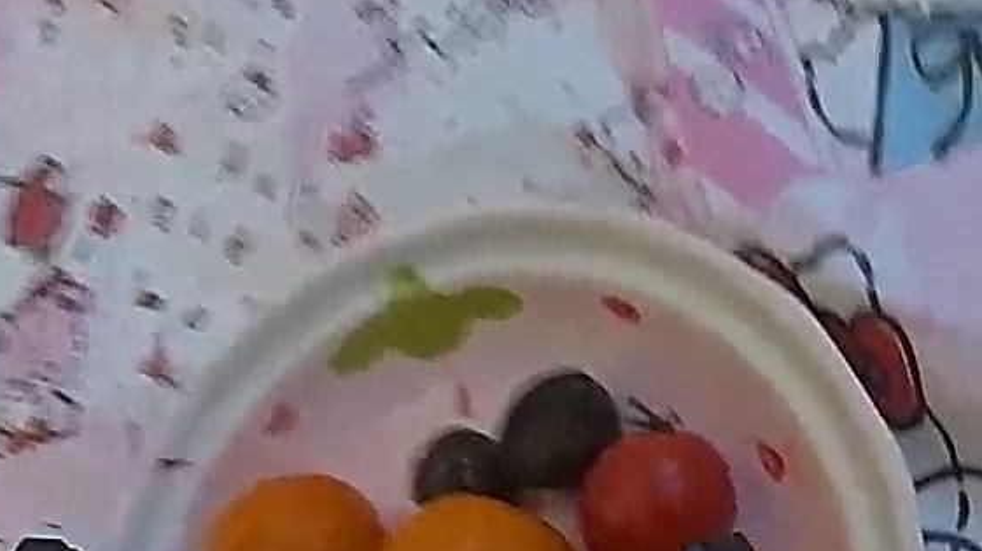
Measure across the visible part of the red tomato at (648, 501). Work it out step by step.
Real size ≈ 3.2 cm
Endpoints: (585, 543), (720, 455)
Size in pixels = √((720 − 585)² + (543 − 455)²) = 161 px
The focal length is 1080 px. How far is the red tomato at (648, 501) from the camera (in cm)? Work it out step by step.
Distance from the camera = focal length × real size ÷ size in pixels = 1080 × 3.2 ÷ 161 = 21.5 cm
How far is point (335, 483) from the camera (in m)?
0.245
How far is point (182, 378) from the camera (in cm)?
29.2
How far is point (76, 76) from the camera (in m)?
0.387
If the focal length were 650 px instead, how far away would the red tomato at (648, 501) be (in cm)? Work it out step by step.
Distance from the camera = focal length × real size ÷ size in pixels = 650 × 3.2 ÷ 161 = 12.9 cm
